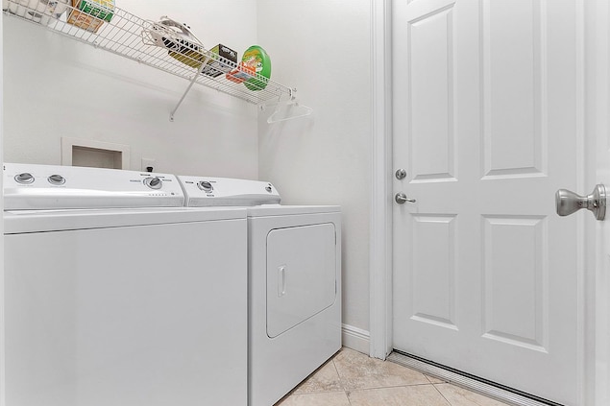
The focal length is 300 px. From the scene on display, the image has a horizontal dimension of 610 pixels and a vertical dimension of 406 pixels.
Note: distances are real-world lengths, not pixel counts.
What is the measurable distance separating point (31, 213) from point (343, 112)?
57.0 inches

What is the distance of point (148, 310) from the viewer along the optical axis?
0.82 meters

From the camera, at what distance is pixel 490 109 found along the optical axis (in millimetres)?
1343

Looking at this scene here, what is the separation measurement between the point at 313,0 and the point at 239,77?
73 cm

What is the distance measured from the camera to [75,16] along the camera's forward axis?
115 centimetres

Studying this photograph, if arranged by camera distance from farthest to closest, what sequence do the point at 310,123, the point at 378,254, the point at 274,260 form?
the point at 310,123 > the point at 378,254 > the point at 274,260

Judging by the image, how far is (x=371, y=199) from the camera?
1.61 meters

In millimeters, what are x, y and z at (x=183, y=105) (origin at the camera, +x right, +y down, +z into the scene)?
(-702, -568, 1730)

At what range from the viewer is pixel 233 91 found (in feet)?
6.34

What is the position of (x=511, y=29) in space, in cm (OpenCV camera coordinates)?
(89, -75, 129)

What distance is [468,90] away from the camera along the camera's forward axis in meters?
1.40

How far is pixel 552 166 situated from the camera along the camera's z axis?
3.94 ft

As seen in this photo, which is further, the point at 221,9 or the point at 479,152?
the point at 221,9

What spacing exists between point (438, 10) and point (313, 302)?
1.58 meters

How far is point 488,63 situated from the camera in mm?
1345

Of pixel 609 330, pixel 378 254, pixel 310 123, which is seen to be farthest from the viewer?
pixel 310 123

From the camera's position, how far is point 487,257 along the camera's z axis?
135 centimetres

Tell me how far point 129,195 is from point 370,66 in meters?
1.33

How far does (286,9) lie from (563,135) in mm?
1732

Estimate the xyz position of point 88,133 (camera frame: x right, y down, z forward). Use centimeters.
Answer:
(-98, -31, 136)

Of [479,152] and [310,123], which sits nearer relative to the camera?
[479,152]

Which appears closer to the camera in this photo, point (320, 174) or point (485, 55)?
point (485, 55)

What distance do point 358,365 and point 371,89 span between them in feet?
4.76
